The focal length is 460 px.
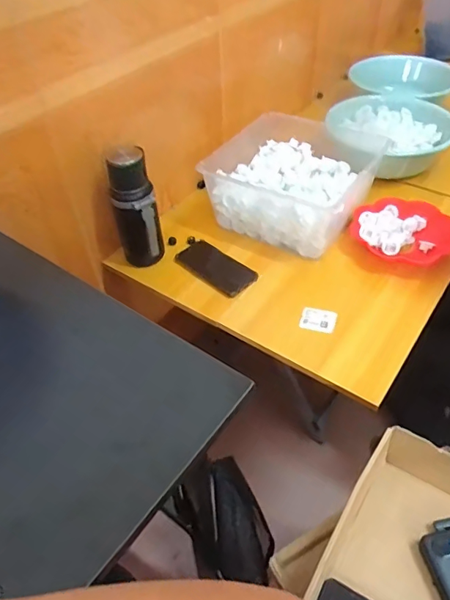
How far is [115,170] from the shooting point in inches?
31.23

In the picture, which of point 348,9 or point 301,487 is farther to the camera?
point 348,9

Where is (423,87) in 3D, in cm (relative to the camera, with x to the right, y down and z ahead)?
(57.8, -61.6, 134.3)

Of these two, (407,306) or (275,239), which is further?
(275,239)

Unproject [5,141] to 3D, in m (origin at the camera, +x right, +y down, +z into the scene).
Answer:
(-0.310, -0.224, 0.653)

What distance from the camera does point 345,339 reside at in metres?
0.769

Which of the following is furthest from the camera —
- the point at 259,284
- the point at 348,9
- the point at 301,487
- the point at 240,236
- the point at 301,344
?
the point at 348,9

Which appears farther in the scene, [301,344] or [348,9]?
[348,9]

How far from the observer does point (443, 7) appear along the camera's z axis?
5.057 feet

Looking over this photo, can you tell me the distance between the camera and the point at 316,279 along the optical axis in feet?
2.856

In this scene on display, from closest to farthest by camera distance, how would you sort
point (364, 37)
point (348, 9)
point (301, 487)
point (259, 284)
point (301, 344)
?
1. point (301, 344)
2. point (259, 284)
3. point (301, 487)
4. point (348, 9)
5. point (364, 37)

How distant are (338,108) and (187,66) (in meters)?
0.427

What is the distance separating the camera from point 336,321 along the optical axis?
800 mm

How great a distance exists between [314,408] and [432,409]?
10.52 inches

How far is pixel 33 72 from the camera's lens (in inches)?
28.53

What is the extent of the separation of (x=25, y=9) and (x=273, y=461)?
0.991 meters

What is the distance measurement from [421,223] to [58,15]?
2.457ft

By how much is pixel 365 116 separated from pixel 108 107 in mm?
665

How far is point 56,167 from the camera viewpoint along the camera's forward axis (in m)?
0.787

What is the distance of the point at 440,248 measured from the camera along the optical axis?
901 millimetres

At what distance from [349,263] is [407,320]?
16.6 cm

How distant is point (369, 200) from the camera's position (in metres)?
1.009

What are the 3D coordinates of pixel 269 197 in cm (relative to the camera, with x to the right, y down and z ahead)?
(8.3, -19.2, 87.0)
